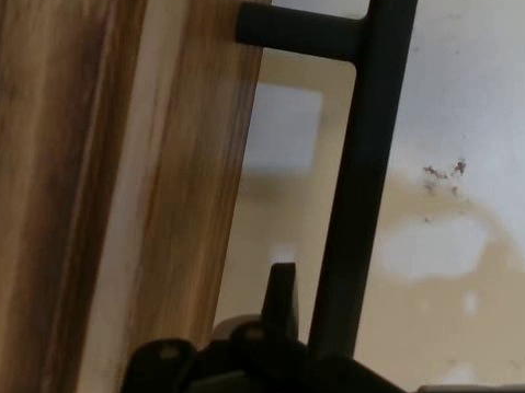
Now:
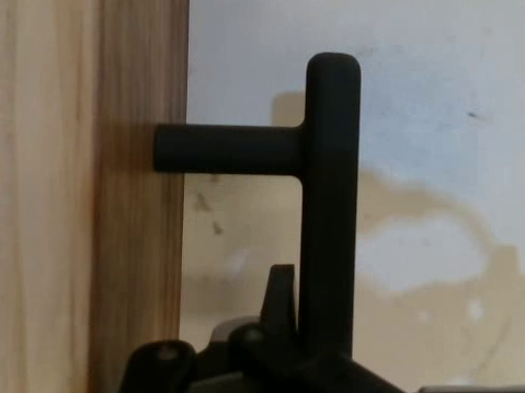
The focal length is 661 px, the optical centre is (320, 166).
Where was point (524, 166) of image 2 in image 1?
out of view
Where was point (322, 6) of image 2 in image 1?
out of view
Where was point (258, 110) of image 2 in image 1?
out of view
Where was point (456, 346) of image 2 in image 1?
out of view
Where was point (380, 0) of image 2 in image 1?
out of view
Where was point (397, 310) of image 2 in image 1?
out of view
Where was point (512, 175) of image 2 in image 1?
out of view
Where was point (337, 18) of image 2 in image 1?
out of view
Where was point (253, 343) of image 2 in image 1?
on the gripper
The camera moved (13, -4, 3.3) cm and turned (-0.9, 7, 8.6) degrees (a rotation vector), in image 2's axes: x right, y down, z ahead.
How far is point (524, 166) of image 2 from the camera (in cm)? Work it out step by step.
In image 1: out of view, so can't triangulate
Estimated depth ~ 25.1 cm
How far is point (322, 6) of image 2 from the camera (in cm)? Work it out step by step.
In image 1: out of view, so can't triangulate
Estimated depth ~ 25.0 cm
